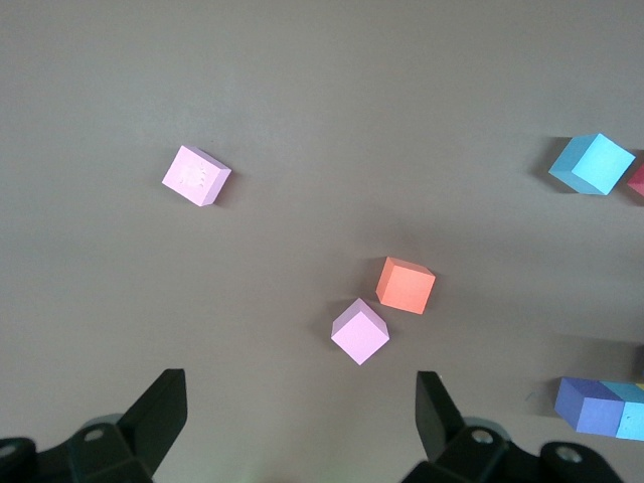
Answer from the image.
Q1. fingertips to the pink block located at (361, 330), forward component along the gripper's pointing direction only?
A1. 39.1 centimetres

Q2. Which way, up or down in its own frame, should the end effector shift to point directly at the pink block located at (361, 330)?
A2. Down

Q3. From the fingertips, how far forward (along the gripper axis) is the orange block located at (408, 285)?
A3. 38.6 centimetres

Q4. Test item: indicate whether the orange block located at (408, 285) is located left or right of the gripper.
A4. Right

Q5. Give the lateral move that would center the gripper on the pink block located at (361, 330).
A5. 6.2 centimetres right

